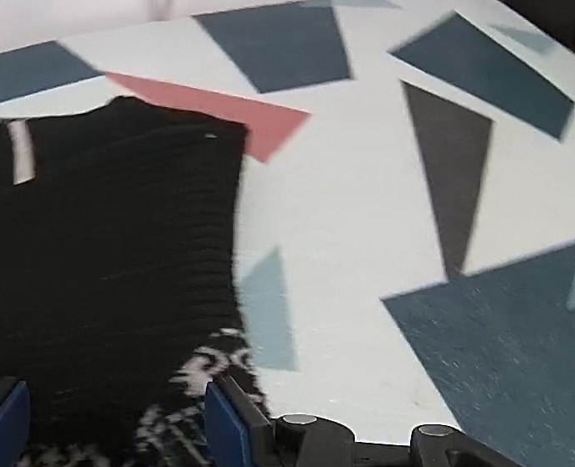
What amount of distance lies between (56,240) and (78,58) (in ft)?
0.664

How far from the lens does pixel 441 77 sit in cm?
39.5

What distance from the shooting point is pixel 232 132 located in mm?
290

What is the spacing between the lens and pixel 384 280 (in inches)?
10.48

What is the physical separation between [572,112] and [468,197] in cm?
13.8

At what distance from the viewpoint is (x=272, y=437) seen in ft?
0.327

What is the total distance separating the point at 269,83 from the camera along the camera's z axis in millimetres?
374

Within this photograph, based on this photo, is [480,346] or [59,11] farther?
[59,11]

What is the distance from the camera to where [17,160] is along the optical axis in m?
0.293

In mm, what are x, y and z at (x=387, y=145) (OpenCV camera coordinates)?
(55, -47, 336)

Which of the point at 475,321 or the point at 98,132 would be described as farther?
the point at 98,132

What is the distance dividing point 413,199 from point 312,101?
3.73 inches

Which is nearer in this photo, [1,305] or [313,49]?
[1,305]

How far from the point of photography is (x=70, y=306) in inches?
8.34

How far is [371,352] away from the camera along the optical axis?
0.783 feet

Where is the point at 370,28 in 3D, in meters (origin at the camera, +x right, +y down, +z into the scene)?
(0.066, -0.146, 0.440)

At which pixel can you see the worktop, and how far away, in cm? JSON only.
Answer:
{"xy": [521, 178], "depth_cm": 32.5}

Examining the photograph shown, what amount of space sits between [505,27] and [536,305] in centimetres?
28.9
